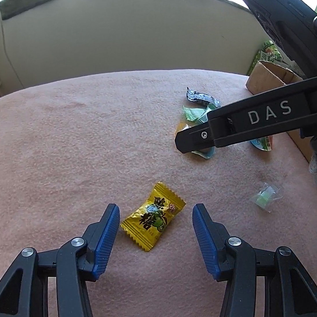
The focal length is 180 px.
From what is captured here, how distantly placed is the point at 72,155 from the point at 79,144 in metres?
0.014

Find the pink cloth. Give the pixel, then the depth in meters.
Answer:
[44,157], 0.142 meters

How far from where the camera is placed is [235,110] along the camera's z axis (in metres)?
0.077

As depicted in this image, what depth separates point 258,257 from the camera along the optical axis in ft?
0.218

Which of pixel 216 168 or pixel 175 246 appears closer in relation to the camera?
pixel 175 246

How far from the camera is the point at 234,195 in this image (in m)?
0.152

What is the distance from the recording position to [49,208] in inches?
4.61

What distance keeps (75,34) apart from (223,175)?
601 mm

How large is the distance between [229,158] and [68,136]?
0.167 meters

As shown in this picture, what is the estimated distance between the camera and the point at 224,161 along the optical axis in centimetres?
17.5

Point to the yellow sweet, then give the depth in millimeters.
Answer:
(153, 216), 122 millimeters

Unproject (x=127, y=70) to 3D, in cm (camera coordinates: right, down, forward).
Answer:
(-12.1, -34.2, 62.4)

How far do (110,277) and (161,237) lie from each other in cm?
4.8

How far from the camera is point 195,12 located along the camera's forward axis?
1.626ft

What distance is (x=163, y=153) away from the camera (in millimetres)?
168

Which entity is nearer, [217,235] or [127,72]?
[217,235]

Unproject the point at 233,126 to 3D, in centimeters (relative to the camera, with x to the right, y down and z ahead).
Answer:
(3.7, -1.6, 8.2)

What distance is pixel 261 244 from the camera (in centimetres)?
12.4
